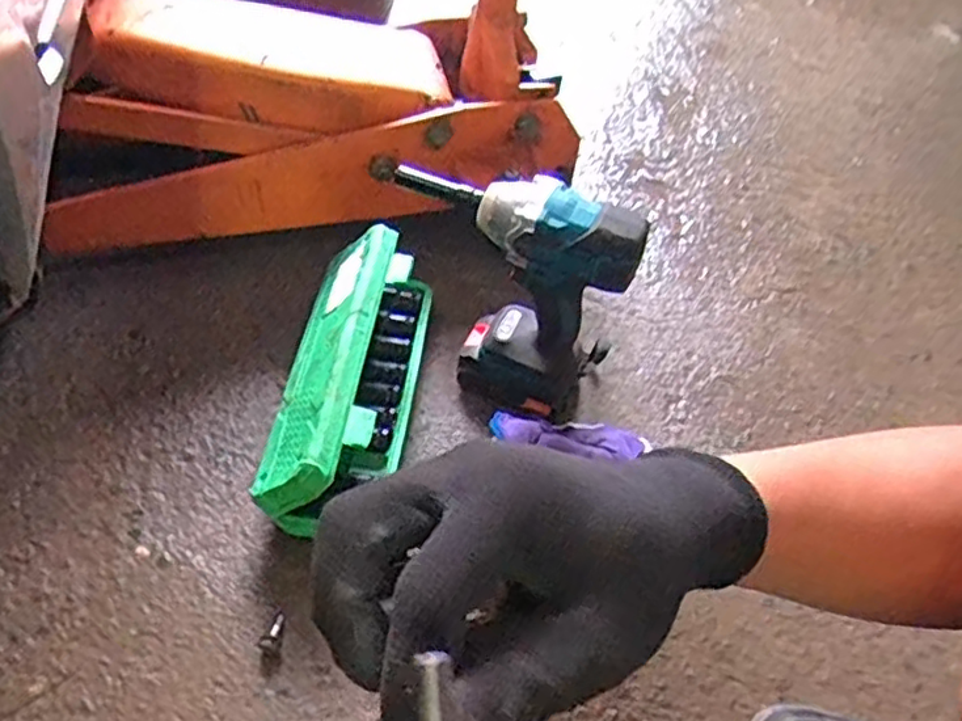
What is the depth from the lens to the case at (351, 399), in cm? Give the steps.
Edges: (397, 229), (294, 536)
True size parallel to the image plane ≈ 29.3 cm
Apparent size = √((397 − 294)² + (536 − 229)²) = 324 px
Focal length ≈ 760 px
Depth = focal length × true size ÷ apparent size = 760 × 29.3 ÷ 324 = 68.7 cm
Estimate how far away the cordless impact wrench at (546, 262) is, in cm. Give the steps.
Edges: (396, 167), (560, 414)
True size parallel to the image plane ≈ 26.0 cm
Apparent size = √((560 − 396)² + (414 − 167)²) = 296 px
Depth = focal length × true size ÷ apparent size = 760 × 26.0 ÷ 296 = 66.8 cm
